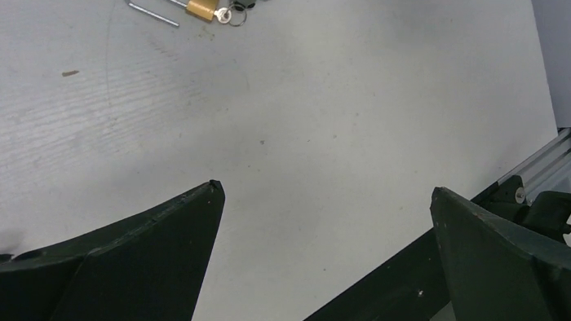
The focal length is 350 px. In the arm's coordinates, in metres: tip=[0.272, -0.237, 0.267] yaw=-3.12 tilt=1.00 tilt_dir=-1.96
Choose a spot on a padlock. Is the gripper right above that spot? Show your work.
Padlock: at (201, 6)
Going straight down, the gripper lands at: (206, 166)
Gap right in the image ≈ -0.010 m
Gap up in the image ≈ 0.159 m
Image right, in the arm's axes = (cos(yaw), sin(yaw)) = (cos(-3.12), sin(-3.12)) = (-1.000, -0.022)
Image up, in the arm's axes = (-sin(yaw), cos(yaw)) = (0.022, -1.000)
Move = gap right · image right + gap up · image up = -0.010 · (-1.000, -0.022) + 0.159 · (0.022, -1.000) = (0.013, -0.159) m
New position = tip + move = (0.272, -0.237) + (0.013, -0.159) = (0.285, -0.396) m
Length of the move = √(0.013² + (-0.159)²) = 0.160 m
Lined up (within 0.02 m)? 0.160 ≥ 0.02, so no
